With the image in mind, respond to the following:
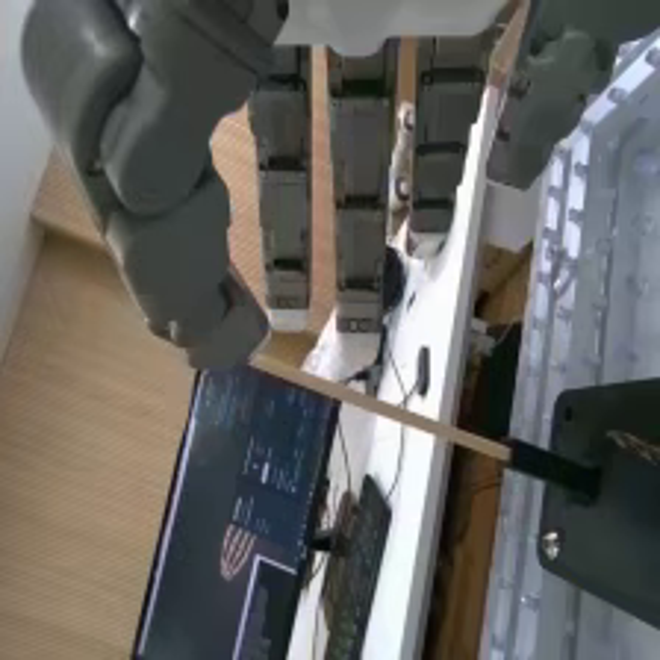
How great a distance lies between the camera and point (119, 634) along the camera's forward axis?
2.247 metres

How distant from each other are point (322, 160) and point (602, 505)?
8.950 feet

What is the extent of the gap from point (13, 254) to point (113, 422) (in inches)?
34.44

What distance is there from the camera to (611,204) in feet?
0.795

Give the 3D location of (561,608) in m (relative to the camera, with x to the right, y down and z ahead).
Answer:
(0.123, 0.114, 0.216)

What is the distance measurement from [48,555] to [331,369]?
7.357ft

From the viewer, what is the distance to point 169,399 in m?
2.473

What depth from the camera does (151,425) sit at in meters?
2.432

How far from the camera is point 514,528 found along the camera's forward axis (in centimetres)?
24.8

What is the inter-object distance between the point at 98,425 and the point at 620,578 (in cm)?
271.1

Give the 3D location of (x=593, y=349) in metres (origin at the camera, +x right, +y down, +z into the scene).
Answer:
(0.148, 0.009, 0.229)

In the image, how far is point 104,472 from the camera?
7.709 ft

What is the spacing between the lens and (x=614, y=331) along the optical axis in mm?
221

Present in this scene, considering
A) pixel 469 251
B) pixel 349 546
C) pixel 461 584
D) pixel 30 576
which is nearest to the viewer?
pixel 469 251

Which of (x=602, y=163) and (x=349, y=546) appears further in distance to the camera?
(x=349, y=546)

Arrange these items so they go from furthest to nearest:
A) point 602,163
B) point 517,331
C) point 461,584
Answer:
point 461,584
point 517,331
point 602,163

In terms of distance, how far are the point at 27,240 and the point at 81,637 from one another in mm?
1711

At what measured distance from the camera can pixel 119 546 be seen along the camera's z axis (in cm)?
230.7

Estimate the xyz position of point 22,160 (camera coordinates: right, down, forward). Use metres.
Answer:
(-1.656, -0.672, 2.125)

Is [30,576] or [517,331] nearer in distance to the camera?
[517,331]

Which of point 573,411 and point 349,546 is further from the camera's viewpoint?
point 349,546

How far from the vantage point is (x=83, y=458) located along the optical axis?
2.341 metres

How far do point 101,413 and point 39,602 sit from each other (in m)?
0.817
